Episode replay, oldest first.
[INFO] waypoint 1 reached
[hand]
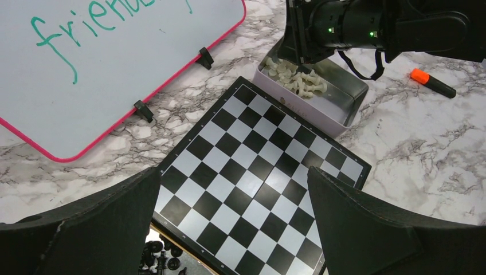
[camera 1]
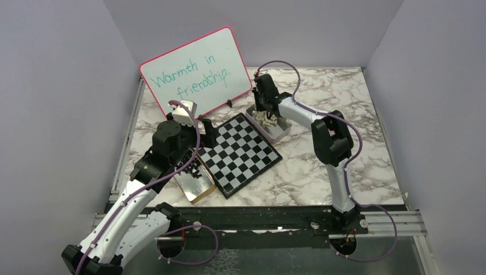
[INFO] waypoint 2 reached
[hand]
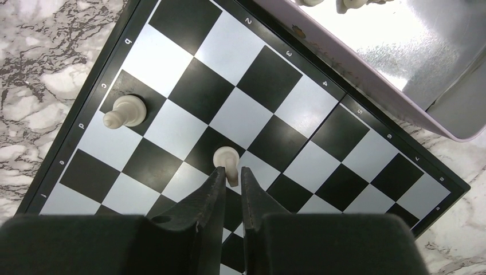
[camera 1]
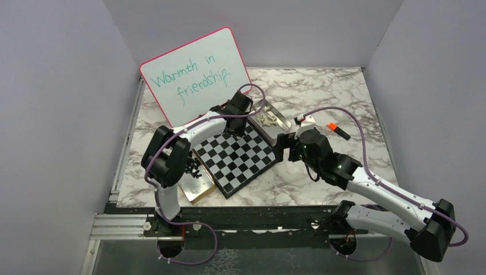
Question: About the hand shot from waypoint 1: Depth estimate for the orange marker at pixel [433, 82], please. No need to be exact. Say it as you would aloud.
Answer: twenty-one inches

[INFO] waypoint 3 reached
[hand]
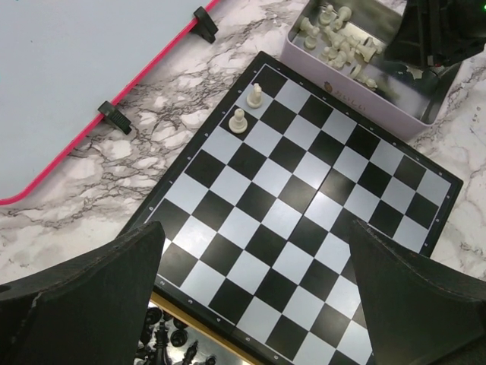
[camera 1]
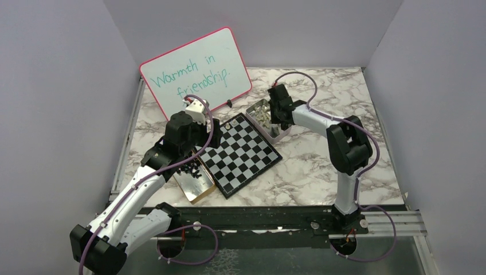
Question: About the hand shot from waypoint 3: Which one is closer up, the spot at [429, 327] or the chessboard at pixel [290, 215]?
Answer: the spot at [429, 327]

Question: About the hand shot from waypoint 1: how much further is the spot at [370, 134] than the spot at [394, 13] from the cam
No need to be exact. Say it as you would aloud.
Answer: nine inches

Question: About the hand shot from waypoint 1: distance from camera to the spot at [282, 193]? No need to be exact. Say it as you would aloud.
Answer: fifteen inches

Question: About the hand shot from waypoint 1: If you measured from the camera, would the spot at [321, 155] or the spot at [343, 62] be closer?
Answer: the spot at [321, 155]

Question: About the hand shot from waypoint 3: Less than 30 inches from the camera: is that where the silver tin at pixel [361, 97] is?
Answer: yes

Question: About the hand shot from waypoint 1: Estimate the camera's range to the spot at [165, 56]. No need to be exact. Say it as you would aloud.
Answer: sixteen inches

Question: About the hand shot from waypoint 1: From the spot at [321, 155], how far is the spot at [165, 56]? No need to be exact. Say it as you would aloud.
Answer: twelve inches

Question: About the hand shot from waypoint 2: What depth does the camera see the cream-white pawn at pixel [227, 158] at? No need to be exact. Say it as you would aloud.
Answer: seven inches

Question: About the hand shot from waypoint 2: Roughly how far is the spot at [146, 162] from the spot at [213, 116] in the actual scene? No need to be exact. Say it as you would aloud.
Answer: two inches

